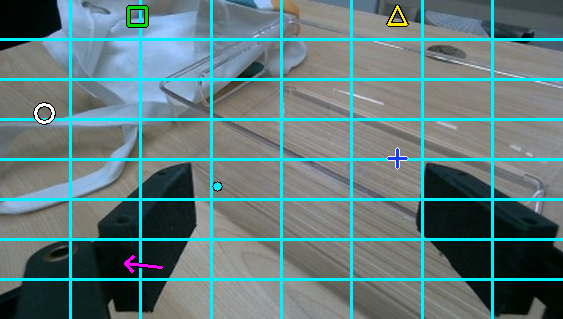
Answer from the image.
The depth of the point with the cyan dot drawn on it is 9.3 in.
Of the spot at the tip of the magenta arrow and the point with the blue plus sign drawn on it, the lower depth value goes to the spot at the tip of the magenta arrow.
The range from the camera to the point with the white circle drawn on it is 12.7 in.
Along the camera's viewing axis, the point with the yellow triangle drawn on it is 59.6 in out.
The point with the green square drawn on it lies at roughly 16.6 in from the camera.
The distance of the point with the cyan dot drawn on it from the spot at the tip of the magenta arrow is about 6.8 in.
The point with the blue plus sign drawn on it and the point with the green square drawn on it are 16.3 in apart.
